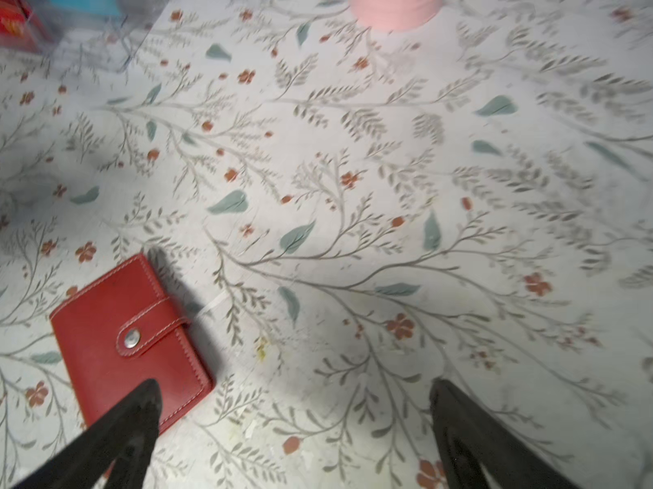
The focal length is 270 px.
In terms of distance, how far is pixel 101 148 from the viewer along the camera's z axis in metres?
0.23

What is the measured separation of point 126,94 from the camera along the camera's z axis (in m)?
0.25

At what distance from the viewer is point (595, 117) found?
0.752 ft

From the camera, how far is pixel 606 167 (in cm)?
21.6

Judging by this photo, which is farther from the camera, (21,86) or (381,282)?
(21,86)

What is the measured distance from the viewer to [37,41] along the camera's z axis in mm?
258

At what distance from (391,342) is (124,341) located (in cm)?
16.7

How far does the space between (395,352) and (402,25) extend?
0.874 ft

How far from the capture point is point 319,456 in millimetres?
162

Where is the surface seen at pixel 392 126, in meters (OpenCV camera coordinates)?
(0.052, -0.091, 0.231)

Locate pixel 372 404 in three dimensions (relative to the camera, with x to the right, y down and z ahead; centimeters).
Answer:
(2.6, 9.0, 17.1)

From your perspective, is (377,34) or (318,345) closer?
(318,345)

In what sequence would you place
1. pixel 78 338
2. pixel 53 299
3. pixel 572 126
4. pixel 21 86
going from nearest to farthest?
pixel 78 338 → pixel 53 299 → pixel 572 126 → pixel 21 86

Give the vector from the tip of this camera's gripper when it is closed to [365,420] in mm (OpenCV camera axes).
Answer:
(33, 49, 73)

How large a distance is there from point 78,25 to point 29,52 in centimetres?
6.1

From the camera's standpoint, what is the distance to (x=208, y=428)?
16.6cm

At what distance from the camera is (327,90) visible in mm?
244

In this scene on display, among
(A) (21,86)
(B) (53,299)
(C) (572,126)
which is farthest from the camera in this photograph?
(A) (21,86)

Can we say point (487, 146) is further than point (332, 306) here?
Yes

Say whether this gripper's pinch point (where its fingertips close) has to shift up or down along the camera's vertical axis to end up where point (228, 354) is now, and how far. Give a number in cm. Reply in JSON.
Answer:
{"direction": "down", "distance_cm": 2.0}

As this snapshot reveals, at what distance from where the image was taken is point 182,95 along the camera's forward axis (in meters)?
0.25

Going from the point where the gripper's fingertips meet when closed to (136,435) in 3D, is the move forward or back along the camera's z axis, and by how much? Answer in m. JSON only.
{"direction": "back", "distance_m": 0.022}

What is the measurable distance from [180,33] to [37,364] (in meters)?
0.31

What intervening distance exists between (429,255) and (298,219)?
95mm

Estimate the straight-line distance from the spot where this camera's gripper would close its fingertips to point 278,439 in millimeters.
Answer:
94

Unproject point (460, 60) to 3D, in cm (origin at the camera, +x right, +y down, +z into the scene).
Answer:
(11.4, -15.0, 25.0)

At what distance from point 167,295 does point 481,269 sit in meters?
0.21
